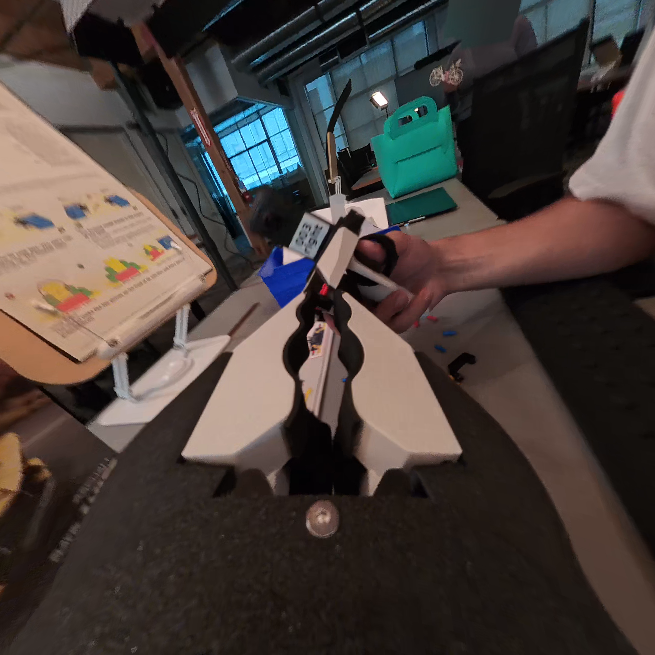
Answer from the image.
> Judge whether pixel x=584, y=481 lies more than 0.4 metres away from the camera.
no
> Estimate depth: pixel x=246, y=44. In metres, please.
4.522
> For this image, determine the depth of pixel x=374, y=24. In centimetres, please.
487.1
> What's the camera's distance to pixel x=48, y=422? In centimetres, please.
27.5
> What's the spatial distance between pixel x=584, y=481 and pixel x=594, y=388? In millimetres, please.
71
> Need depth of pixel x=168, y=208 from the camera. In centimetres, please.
462.6
